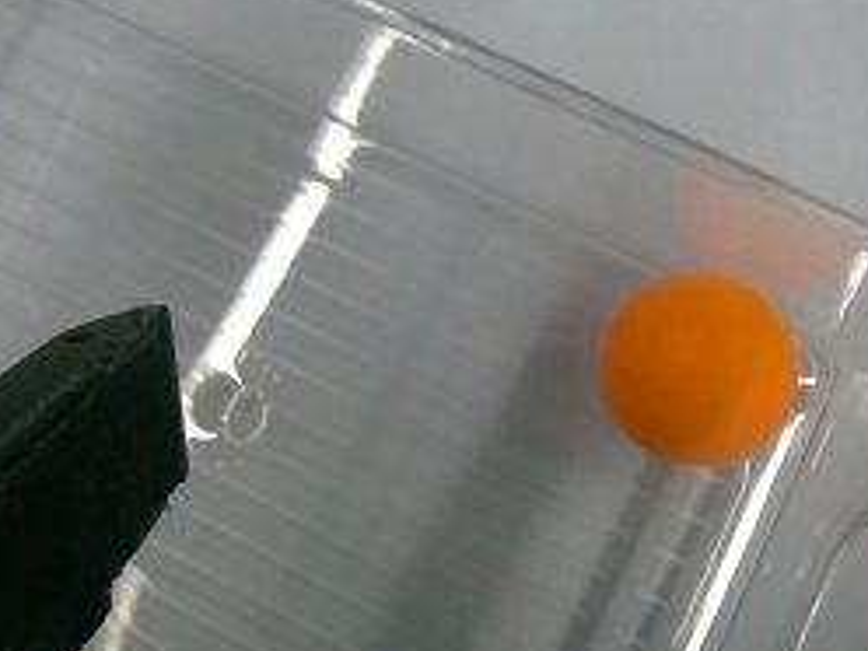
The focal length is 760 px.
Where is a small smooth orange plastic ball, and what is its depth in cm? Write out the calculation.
Location: (701, 362)
Edges: (600, 369), (796, 369)
Size in pixels = 796 - 600 = 196 px
Real size ≈ 3.9 cm
Depth = focal length * real size / size in pixels = 760 * 3.9 / 196 = 15.1 cm
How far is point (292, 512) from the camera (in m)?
0.188
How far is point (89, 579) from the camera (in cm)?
6.8
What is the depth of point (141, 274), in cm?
19.6
